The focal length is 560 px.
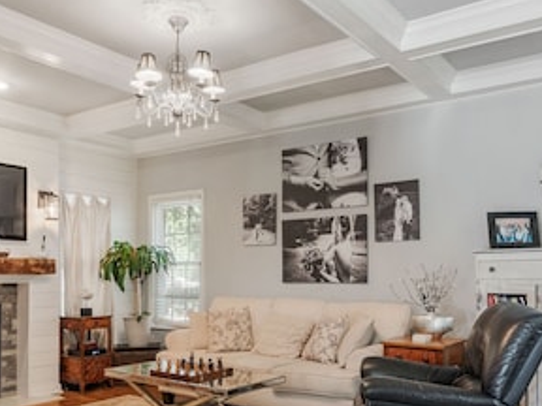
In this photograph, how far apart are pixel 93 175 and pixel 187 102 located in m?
3.22

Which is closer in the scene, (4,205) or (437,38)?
(437,38)

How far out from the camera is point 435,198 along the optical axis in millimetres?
4758

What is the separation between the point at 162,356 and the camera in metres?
4.82

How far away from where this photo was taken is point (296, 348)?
4762 mm

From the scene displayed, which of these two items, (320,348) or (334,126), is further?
(334,126)

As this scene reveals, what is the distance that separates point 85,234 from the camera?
637 cm

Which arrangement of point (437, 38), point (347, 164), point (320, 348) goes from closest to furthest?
1. point (437, 38)
2. point (320, 348)
3. point (347, 164)

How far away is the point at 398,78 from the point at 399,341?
2.15m

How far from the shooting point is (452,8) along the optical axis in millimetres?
3562

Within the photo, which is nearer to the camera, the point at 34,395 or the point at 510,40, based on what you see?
the point at 510,40

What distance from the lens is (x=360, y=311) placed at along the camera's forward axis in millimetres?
4790

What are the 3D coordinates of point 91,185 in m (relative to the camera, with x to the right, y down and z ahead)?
(-2.03, -0.17, 6.56)

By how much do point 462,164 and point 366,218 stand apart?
0.97 meters

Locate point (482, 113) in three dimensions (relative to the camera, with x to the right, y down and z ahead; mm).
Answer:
(1716, -703, 4601)

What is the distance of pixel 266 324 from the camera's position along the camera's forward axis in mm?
5128

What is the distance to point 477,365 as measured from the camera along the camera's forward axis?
3252mm

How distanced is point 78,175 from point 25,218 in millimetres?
886

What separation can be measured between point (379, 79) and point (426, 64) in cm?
70

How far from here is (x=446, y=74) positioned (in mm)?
4444

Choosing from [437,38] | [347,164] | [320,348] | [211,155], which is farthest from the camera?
[211,155]

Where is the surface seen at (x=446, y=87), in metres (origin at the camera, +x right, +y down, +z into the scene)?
(1.40, -0.90, 4.55)

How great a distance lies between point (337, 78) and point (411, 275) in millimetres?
1764
